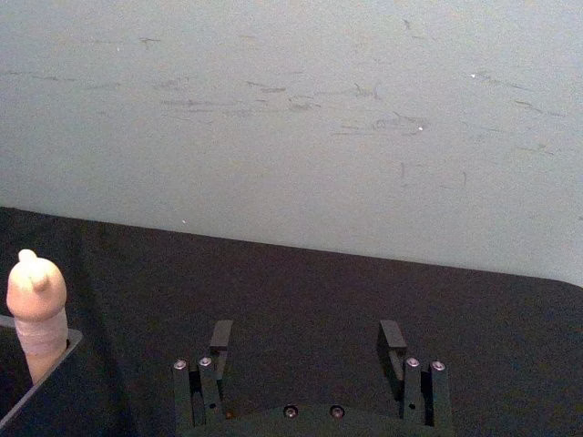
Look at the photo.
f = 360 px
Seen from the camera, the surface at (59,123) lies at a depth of 41.4 cm.
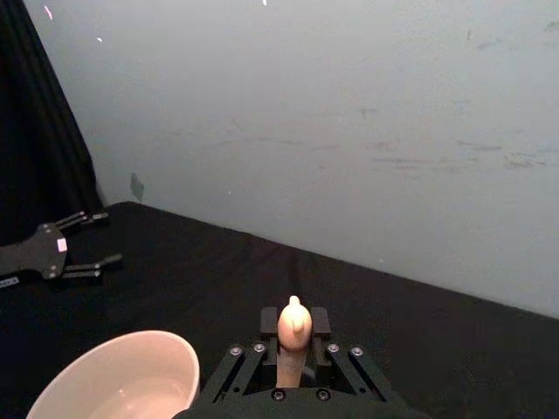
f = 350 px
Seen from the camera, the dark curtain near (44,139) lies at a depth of 85.7 cm.
